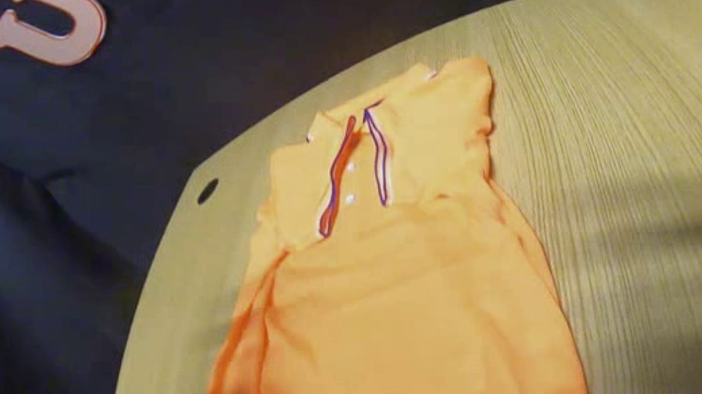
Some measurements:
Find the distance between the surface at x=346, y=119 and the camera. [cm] 47.3 centimetres
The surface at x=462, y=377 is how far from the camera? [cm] 19.4 centimetres
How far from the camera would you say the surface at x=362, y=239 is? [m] 0.313 metres
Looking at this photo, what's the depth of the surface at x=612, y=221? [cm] 21.7 centimetres
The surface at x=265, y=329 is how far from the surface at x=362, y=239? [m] 0.106 metres
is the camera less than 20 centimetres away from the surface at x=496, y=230 no
